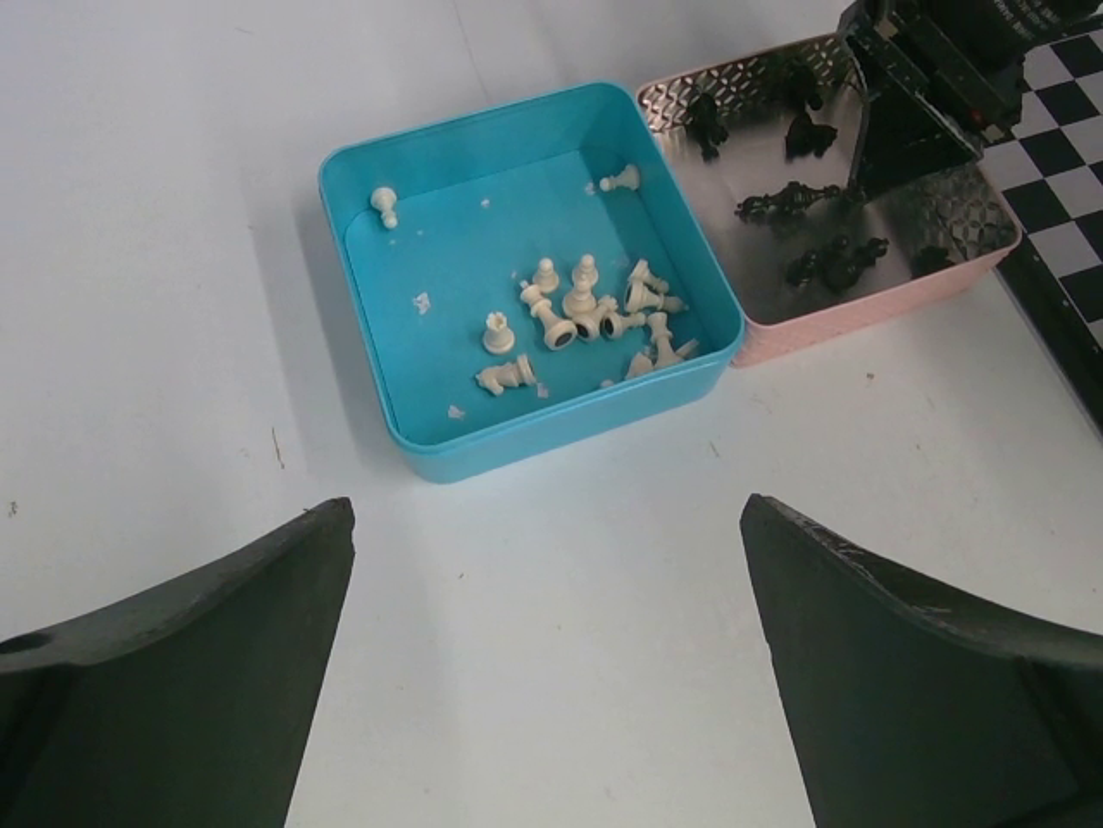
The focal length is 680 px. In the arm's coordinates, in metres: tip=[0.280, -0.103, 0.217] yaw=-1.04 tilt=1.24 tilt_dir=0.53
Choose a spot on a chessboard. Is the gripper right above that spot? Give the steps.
Chessboard: pixel (1046, 171)
Going straight down, the gripper lands at: (550, 595)
Gap right in the image: about 0.314 m
Gap up in the image: about 0.254 m
Image right, in the arm's axes = (cos(yaw), sin(yaw)) = (cos(-1.04), sin(-1.04)) = (0.506, -0.862)
Image up, in the arm's axes = (-sin(yaw), cos(yaw)) = (0.862, 0.506)
Move = gap right * image right + gap up * image up = 0.314 * (0.506, -0.862) + 0.254 * (0.862, 0.506) = (0.378, -0.142) m
Goal = tip + move = (0.280, -0.103) + (0.378, -0.142) = (0.658, -0.245) m
Distance to move = sqrt(0.378^2 + (-0.142)^2) = 0.404 m
Lined up (within 0.02 m)? 0.404 >= 0.02, so no
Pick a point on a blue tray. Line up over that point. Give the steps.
Blue tray: pixel (492, 185)
Going straight down, the gripper lands at: (550, 595)
Gap right in the image: about -0.036 m
Gap up in the image: about 0.251 m
Image right, in the arm's axes = (cos(yaw), sin(yaw)) = (cos(-1.04), sin(-1.04)) = (0.506, -0.862)
Image up, in the arm's axes = (-sin(yaw), cos(yaw)) = (0.862, 0.506)
Move = gap right * image right + gap up * image up = -0.036 * (0.506, -0.862) + 0.251 * (0.862, 0.506) = (0.198, 0.158) m
Goal = tip + move = (0.280, -0.103) + (0.198, 0.158) = (0.478, 0.055) m
Distance to move = sqrt(0.198^2 + 0.158^2) = 0.253 m
Lined up before moving (within 0.02 m)? 0.253 >= 0.02, so no
